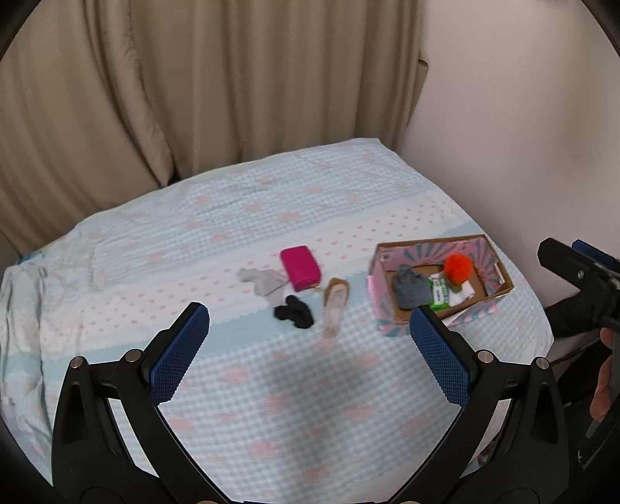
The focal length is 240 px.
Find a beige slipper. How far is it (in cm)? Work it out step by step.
Position in the image: (334, 305)
Opposite edges: (330, 337), (338, 278)
Apparent size = √((338 - 330)² + (337 - 278)²) = 60 px
True size ≈ 12.8 cm
Distance from the camera = focal length × true size / apparent size = 240 × 12.8 / 60 = 51.2 cm
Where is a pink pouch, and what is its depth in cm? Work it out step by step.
Position in the image: (299, 268)
Opposite edges: (286, 273), (316, 261)
Apparent size = √((316 - 286)² + (273 - 261)²) = 32 px
True size ≈ 7.4 cm
Distance from the camera = focal length × true size / apparent size = 240 × 7.4 / 32 = 55.5 cm
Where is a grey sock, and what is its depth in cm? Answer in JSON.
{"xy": [262, 282], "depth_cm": 54.5}
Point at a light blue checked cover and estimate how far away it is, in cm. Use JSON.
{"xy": [310, 388], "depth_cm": 39.6}
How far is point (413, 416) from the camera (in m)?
0.343
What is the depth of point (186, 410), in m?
0.337
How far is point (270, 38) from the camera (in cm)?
53.0
